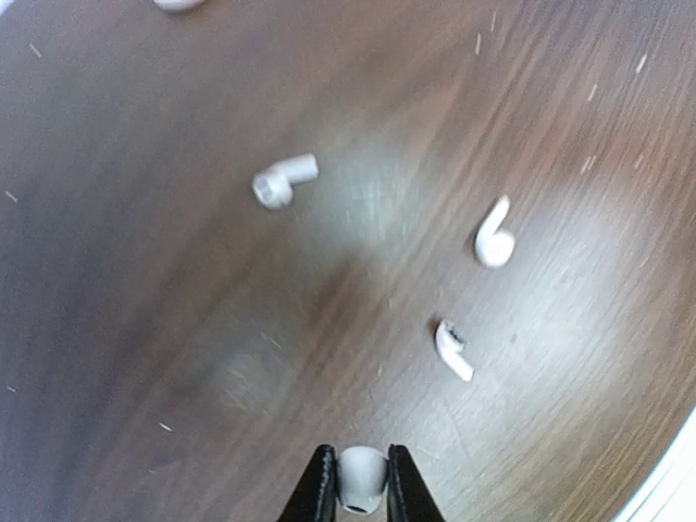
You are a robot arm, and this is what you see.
Figure out the depth difference between the point at (450,14) and the closer whitish earbud seen at (361,476)
A) 8.4 centimetres B) 15.8 centimetres
Answer:
A)
Next, the distance between the point at (450,14) and the whitish earbud seen at (361,476).
A) 22.0 centimetres B) 69.6 centimetres C) 39.2 centimetres
Answer:
A)
From this vantage point, how far off is the point at (112,386)?
A) 6.2 centimetres B) 10.4 centimetres C) 17.6 centimetres D) 3.7 centimetres
Answer:
C)
Please report the distance between the lens and the point at (483,303).
A) 11.0 centimetres B) 17.2 centimetres C) 7.1 centimetres
Answer:
B)
What's the distance from my viewpoint to the point at (323,200)?
A) 17.2 centimetres B) 10.1 centimetres
Answer:
A)
depth of the point at (171,243)
A) 17.3 centimetres B) 8.3 centimetres
Answer:
A)
Is the point at (222,477) less than 32 centimetres away from where the picture was taken?
A) Yes B) No
Answer:
A)
